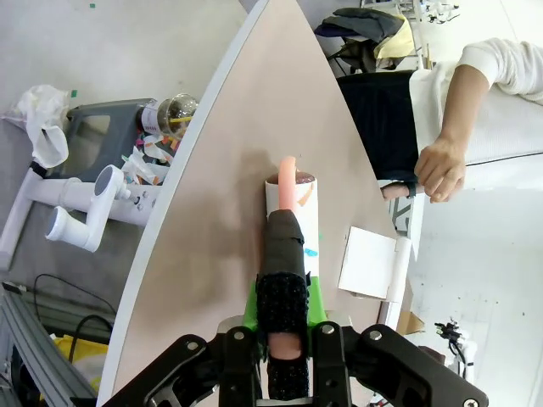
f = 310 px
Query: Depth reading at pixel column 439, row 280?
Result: 3.77 metres.
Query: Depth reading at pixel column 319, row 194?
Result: 0.37 metres.
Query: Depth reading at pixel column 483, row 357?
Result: 3.01 metres.
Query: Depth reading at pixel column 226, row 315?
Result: 0.24 metres.
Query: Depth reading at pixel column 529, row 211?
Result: 2.76 metres.
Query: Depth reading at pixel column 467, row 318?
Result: 3.34 metres.
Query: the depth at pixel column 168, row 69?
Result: 1.12 metres.
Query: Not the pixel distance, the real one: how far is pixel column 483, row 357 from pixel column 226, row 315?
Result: 4.20 metres.
